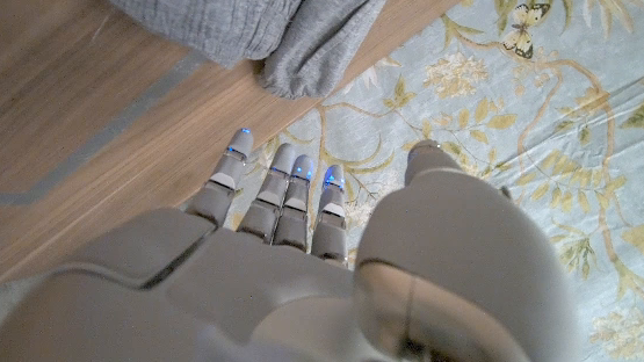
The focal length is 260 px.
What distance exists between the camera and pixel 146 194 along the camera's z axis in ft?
1.234

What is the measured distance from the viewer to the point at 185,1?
0.418 ft

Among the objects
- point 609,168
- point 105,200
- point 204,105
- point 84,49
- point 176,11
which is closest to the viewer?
point 176,11

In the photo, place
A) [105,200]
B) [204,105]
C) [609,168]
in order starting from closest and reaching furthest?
[204,105] → [105,200] → [609,168]

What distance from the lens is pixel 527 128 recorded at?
41.5 centimetres

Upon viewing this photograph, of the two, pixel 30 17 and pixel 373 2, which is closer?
pixel 30 17

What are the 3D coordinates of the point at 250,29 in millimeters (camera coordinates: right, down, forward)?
(-47, -92, 169)

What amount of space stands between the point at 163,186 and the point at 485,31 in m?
0.559

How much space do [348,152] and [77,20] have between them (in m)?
0.366

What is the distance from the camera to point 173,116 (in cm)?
26.6

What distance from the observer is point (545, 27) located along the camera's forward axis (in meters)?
0.418

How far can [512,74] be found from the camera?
42.2cm

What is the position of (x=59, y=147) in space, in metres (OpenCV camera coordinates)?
(-0.225, -0.026, 0.214)

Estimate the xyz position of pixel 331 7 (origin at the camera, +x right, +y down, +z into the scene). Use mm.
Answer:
(6, -114, 186)

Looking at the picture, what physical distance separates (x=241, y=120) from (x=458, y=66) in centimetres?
35.8

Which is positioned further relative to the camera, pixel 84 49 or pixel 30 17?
pixel 84 49

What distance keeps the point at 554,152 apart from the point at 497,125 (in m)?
0.087

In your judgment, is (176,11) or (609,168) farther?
(609,168)

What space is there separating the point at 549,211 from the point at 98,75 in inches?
22.29

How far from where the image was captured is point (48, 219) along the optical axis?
0.289m

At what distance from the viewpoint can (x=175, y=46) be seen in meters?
0.199

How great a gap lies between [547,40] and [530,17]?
4.1cm

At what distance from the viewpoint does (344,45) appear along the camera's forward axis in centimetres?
21.4
